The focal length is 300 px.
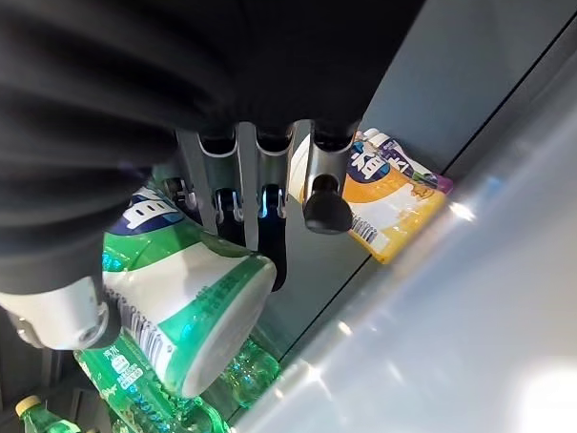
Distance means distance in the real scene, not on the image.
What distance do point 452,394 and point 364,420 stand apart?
0.064 metres

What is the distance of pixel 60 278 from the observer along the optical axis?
6.2 centimetres

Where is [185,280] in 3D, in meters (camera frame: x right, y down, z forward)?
(-0.026, 0.016, 0.073)

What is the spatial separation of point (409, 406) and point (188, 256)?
15.5 centimetres

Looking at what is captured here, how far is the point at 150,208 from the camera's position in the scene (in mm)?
88

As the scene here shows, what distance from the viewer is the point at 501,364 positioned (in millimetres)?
131

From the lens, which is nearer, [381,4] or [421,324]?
[381,4]

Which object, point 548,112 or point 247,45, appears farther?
point 548,112

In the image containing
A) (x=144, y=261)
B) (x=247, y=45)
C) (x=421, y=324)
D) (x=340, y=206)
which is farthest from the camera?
(x=421, y=324)

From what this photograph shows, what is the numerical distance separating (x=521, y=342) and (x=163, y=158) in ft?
0.494

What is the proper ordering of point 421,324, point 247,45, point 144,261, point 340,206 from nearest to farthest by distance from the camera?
1. point 247,45
2. point 144,261
3. point 340,206
4. point 421,324

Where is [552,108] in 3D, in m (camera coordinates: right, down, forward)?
(0.115, -0.047, 0.140)

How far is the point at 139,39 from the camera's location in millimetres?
45

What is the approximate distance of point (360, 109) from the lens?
81mm

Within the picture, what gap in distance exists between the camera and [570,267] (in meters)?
0.115

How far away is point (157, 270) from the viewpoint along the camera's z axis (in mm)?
76

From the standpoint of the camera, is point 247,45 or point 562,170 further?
point 562,170

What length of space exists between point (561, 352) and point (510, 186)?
2.63 inches

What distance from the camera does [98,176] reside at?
54 millimetres

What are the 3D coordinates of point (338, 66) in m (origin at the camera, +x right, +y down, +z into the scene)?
(0.010, -0.031, 0.065)

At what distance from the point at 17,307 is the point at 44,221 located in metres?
0.023

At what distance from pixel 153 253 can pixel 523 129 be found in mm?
191

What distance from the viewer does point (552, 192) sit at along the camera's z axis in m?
0.123
